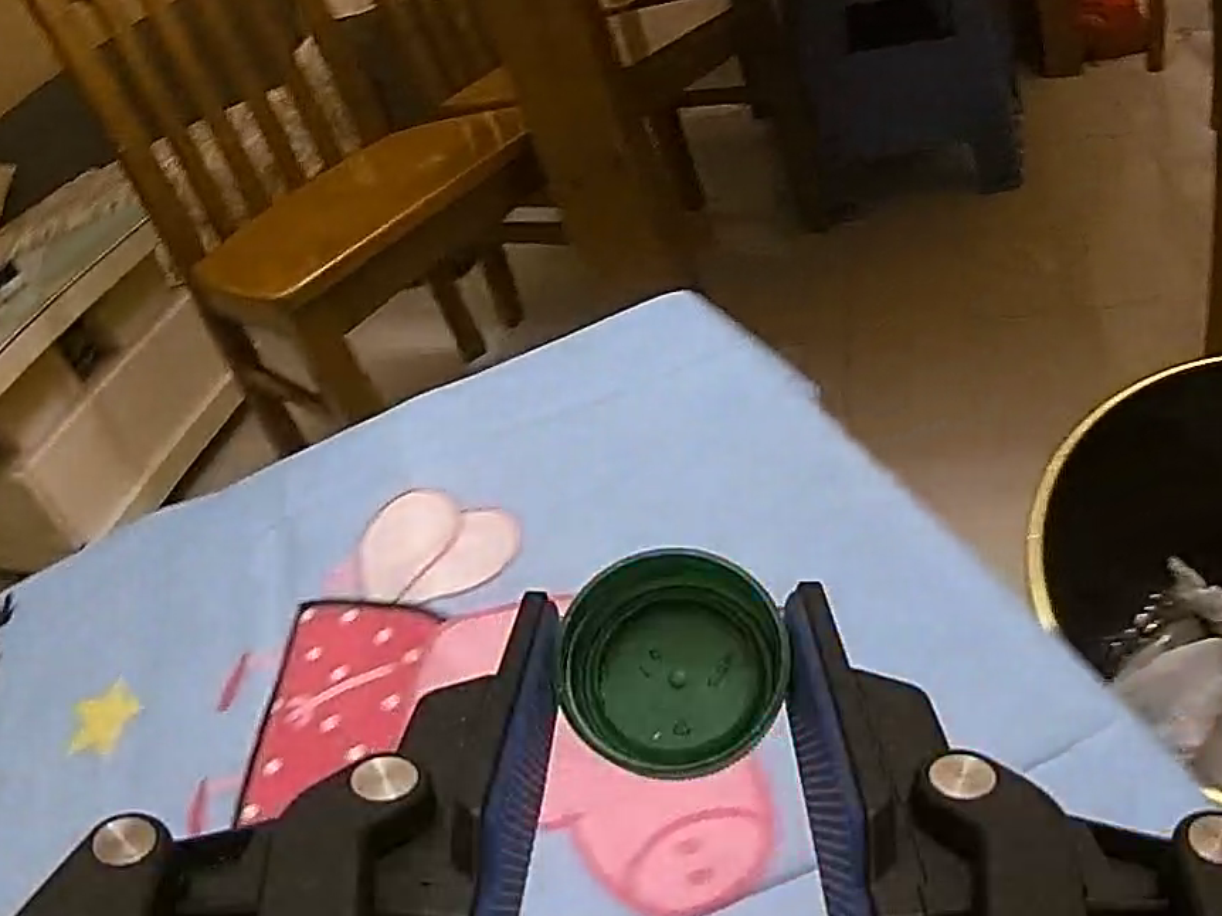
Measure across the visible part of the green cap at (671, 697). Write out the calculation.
Physical span ≈ 3.2 cm
Endpoints: (666, 779), (682, 551)
Span in pixels = √((682 − 666)² + (779 − 551)²) = 229 px
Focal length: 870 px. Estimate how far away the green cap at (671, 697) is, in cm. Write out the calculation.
Distance = focal length × physical span ÷ span in pixels = 870 × 3.2 ÷ 229 = 12.2 cm
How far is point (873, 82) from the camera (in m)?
1.355
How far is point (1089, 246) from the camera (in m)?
1.253
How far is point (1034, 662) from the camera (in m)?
0.246
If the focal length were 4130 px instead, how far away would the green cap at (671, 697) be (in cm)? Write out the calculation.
Distance = focal length × physical span ÷ span in pixels = 4130 × 3.2 ÷ 229 = 57.7 cm
